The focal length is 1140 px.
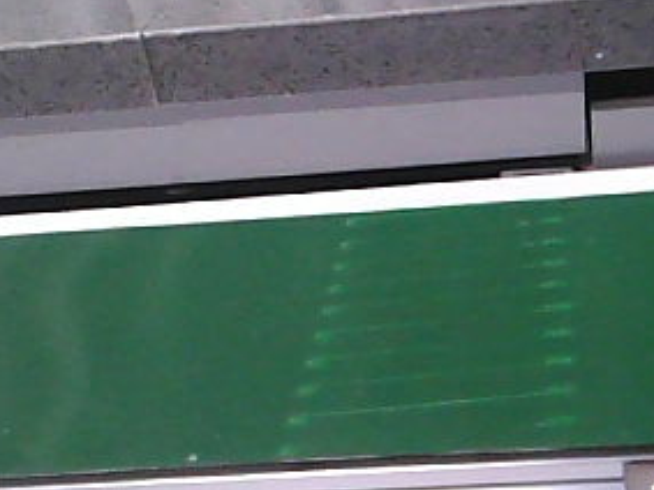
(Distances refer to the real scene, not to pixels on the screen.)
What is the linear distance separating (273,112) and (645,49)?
196mm

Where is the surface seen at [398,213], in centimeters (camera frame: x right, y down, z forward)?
(2.7, -1.2, 42.4)

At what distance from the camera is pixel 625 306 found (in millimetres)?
343

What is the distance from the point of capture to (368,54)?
1.894 ft

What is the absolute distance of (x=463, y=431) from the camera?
0.302 meters

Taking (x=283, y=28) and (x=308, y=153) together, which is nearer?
(x=283, y=28)

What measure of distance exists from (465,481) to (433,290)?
0.295ft

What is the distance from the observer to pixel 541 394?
310 millimetres

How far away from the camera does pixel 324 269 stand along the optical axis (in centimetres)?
39.5

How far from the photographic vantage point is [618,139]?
595 millimetres

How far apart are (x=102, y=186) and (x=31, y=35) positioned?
0.089 m

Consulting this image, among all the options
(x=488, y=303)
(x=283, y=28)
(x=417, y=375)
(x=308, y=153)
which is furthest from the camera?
(x=308, y=153)

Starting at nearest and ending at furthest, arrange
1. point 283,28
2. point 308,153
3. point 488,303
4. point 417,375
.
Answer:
1. point 417,375
2. point 488,303
3. point 283,28
4. point 308,153

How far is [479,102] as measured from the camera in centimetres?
59.2

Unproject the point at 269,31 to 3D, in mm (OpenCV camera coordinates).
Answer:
(-28, -107, 579)

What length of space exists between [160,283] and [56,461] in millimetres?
97

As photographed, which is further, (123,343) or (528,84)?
(528,84)

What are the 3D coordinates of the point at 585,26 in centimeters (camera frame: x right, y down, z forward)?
(12.7, -10.7, 55.1)

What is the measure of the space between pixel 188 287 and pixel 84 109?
24.7cm

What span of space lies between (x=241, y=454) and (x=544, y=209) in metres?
0.159

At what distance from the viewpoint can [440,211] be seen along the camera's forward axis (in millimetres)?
421

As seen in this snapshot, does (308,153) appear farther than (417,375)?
Yes

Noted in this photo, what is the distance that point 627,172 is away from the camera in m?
0.594
